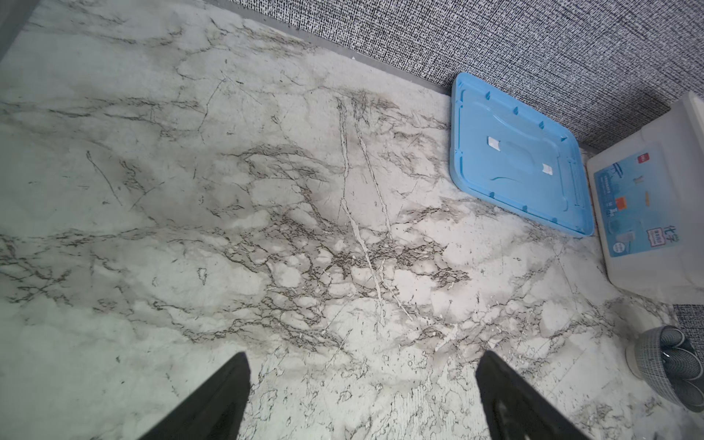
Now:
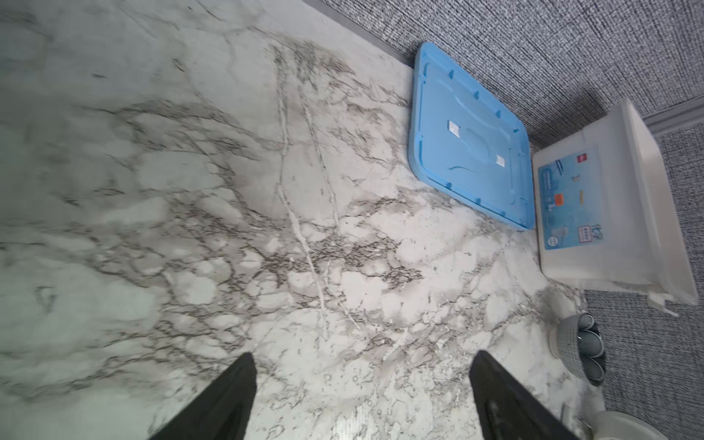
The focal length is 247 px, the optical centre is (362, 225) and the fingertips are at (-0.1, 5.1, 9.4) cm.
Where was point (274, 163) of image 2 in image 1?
[339, 183]
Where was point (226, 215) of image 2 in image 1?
[306, 222]
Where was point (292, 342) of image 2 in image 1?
[356, 324]
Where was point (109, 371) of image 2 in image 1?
[235, 329]
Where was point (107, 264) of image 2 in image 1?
[234, 255]
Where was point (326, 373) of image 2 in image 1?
[384, 354]
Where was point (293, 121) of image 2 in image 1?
[351, 150]
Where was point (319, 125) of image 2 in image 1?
[371, 152]
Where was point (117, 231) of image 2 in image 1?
[240, 233]
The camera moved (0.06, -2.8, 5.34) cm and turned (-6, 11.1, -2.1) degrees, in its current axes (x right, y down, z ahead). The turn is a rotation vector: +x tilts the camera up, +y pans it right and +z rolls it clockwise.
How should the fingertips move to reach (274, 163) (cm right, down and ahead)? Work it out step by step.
In image 1: (339, 183)
Lens distortion: small
With the camera's turn undone = (339, 183) rotated by (6, -11.1, 2.1) degrees = (290, 152)
Parallax in x = 290 − 274 = 16 px
Pixels from centre = 290 − 362 = -72 px
Depth = (focal length × move right − pixels from centre × move ahead) / parallax = (247 × 0.06 − (-72) × 5.34) / 16 = (14.82 − (-384.48)) / 16 = 399.3 / 16 = 25.0 cm
Right of the camera ≈ -8.9 cm
Down from the camera ≈ -5.9 cm
Offset = (right, down, depth) − fingertips = (-8.9, -5.9, 25.0) − (-0.1, 5.1, 9.4) = (-8.8, -11.0, 15.6) cm
Between the fingers? no
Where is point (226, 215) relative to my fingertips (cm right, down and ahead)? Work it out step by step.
In image 1: (306, 222)
Lens distortion: small
With the camera's turn undone = (306, 222) rotated by (6, -11.1, 2.1) degrees = (253, 192)
Parallax in x = 253 − 226 = 27 px
Pixels from centre = 253 − 362 = -109 px
Depth = (focal length × move right − pixels from centre × move ahead) / parallax = (247 × 0.06 − (-109) × 5.34) / 27 = (14.82 − (-582.06)) / 27 = 596.88 / 27 = 22.1 cm
Right of the camera = (x − centre x) × depth / focal length = (226 − 362) × 22.1 / 247 = -12.2 cm
Down from the camera = (y − centre y) × depth / focal length = (215 − 225) × 22.1 / 247 = -0.9 cm
Offset = (right, down, depth) − fingertips = (-12.2, -0.9, 22.1) − (-0.1, 5.1, 9.4) = (-12.1, -6.0, 12.7) cm
Between the fingers? no
